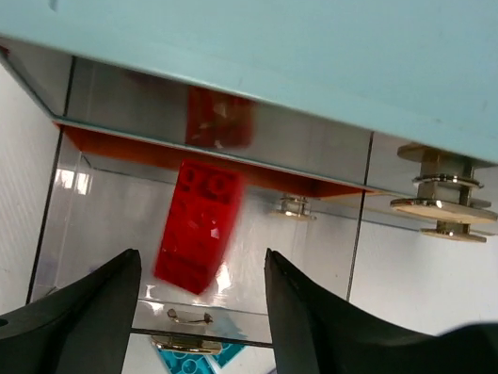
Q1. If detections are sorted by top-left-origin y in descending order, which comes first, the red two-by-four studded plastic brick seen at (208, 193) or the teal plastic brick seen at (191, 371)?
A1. The teal plastic brick.

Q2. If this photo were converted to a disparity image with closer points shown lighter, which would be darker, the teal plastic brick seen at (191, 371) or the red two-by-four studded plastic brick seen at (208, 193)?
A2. The teal plastic brick.

